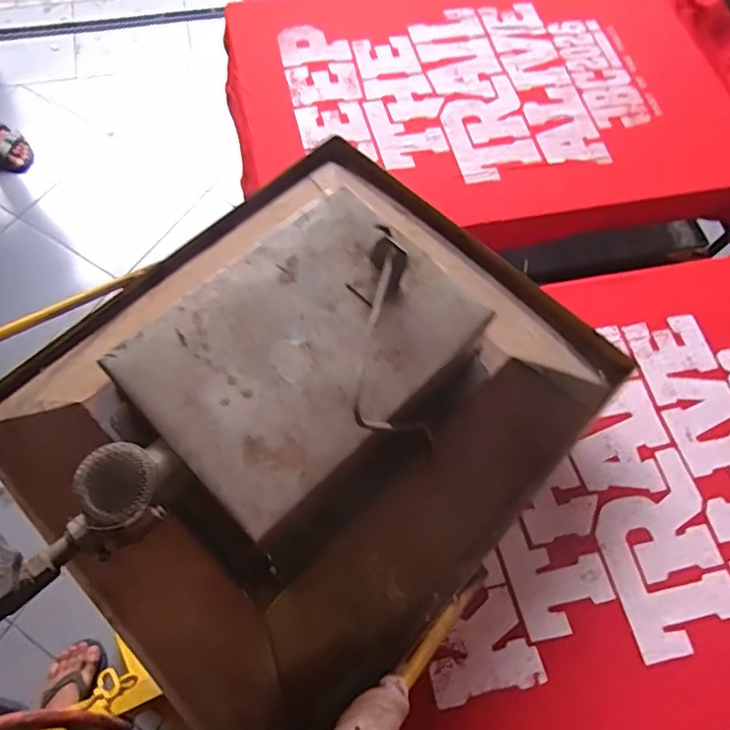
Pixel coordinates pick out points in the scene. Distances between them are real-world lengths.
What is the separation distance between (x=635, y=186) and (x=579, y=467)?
1.098 ft

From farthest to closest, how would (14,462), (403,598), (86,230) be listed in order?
1. (86,230)
2. (14,462)
3. (403,598)

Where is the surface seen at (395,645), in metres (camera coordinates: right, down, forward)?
(0.021, 0.200, 0.409)

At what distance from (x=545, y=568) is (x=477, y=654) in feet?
0.292

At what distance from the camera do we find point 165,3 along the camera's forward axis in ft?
6.126

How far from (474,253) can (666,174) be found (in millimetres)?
275

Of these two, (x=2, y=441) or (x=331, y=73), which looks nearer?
(x=2, y=441)

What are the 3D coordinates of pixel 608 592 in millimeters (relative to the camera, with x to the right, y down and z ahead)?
(200, 188, 482)

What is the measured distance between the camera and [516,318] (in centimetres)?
48.9

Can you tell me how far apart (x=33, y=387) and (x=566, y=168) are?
582mm

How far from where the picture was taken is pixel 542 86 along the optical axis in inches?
27.29

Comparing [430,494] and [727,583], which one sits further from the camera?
[727,583]

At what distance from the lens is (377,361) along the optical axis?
1.156 ft

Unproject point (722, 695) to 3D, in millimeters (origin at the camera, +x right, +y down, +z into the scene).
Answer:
(274, 254, 452)

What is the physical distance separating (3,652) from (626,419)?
123.2 centimetres

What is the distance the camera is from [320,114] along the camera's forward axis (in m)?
0.654

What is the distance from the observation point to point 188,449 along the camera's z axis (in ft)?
1.047

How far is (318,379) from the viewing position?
0.344 meters

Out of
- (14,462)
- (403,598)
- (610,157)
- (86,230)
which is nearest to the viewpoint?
(403,598)

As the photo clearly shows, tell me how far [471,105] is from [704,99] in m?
0.284

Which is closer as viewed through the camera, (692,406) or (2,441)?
(2,441)

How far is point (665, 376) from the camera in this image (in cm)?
56.2

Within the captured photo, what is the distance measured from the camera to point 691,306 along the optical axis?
23.27 inches
